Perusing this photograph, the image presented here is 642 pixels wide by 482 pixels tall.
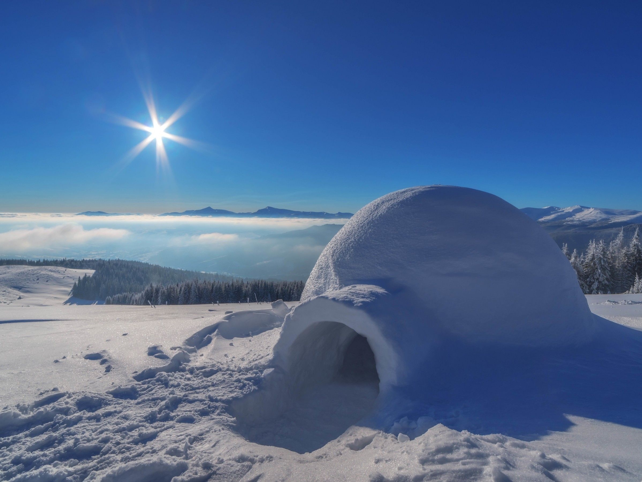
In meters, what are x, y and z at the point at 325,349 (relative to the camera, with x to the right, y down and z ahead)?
(0.10, 2.35, 7.02)

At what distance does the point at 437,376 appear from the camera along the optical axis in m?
4.81

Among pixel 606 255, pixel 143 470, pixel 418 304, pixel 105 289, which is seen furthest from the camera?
pixel 105 289

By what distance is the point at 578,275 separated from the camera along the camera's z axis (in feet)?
94.0

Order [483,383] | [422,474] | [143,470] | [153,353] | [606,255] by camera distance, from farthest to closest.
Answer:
[606,255]
[153,353]
[483,383]
[143,470]
[422,474]

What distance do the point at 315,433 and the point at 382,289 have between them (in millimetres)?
2557

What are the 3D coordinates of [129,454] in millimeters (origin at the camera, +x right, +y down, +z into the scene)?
(-2234, 2498, 3833)

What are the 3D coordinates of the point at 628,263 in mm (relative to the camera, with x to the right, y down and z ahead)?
(26975, 2034, 27581)

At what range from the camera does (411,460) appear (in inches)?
116

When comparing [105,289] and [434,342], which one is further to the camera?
[105,289]

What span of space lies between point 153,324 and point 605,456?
10.4 metres

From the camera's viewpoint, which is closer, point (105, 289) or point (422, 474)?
point (422, 474)

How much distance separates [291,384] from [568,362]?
4.67 meters

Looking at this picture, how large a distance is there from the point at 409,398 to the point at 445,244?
286 centimetres

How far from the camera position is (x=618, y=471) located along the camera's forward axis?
257 centimetres

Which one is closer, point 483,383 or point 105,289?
point 483,383

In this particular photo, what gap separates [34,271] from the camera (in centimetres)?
6676

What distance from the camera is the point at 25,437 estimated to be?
13.7ft

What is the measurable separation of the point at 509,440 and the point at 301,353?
3812 mm

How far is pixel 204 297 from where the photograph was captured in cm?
3539

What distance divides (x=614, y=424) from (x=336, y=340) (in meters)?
4.81

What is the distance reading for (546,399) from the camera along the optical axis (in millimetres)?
4193

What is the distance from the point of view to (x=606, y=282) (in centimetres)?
2590
